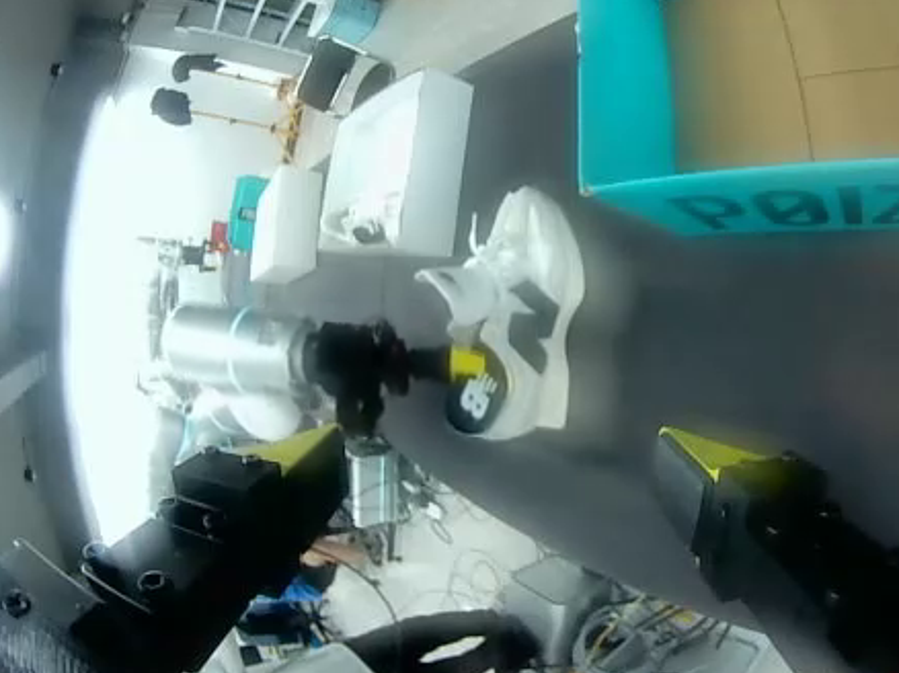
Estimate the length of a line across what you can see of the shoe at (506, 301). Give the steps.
Actual span ≈ 22.5 cm
Edges: (491, 230), (534, 427)
Span in pixels = √((534 - 491)² + (427 - 230)²) = 202 px
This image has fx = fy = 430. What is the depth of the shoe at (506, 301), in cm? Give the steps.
Depth = focal length · actual span / span in pixels = 430 · 22.5 / 202 = 47.9 cm
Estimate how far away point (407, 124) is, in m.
0.685
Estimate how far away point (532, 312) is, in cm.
45.8
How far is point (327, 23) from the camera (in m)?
3.042
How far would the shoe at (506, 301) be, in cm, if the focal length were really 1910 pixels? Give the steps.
Depth = focal length · actual span / span in pixels = 1910 · 22.5 / 202 = 212.7 cm
